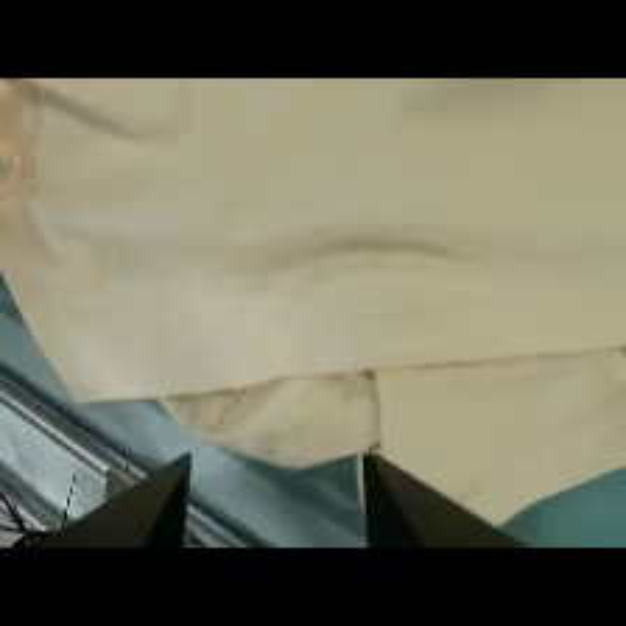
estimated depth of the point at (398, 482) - 17.0 cm.
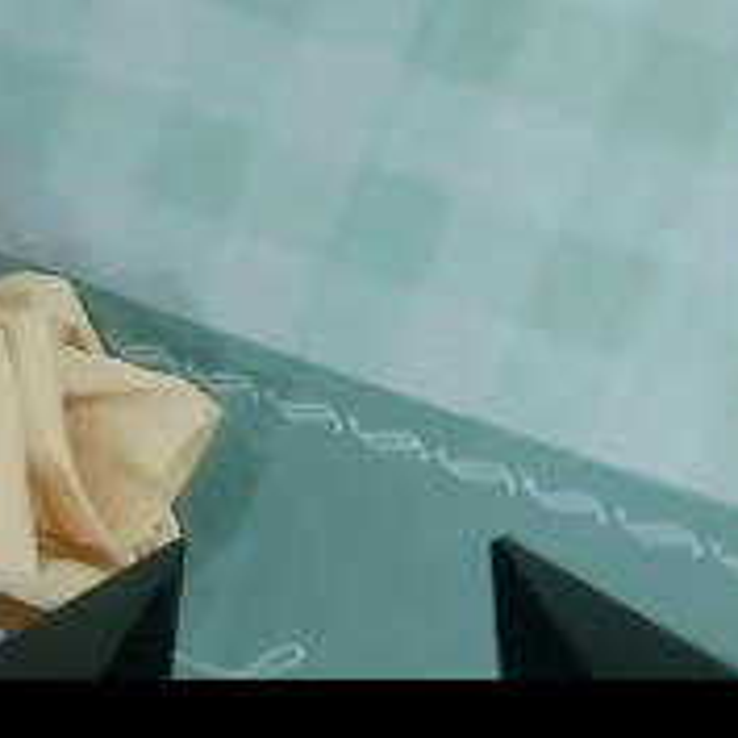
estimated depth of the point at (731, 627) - 35.1 cm.
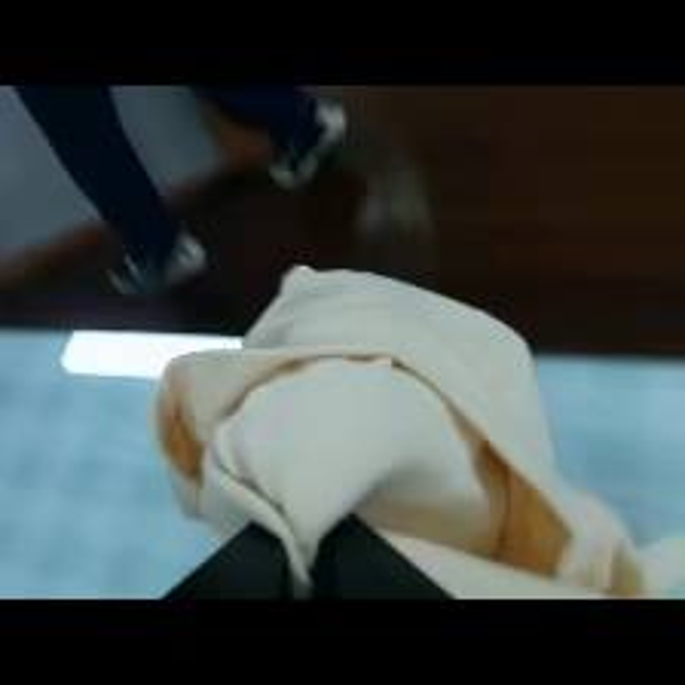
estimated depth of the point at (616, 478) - 50.8 cm.
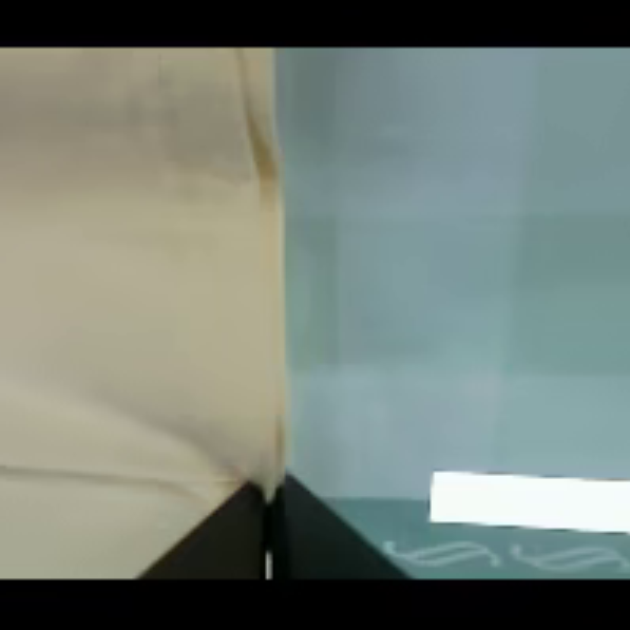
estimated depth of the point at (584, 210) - 16.9 cm.
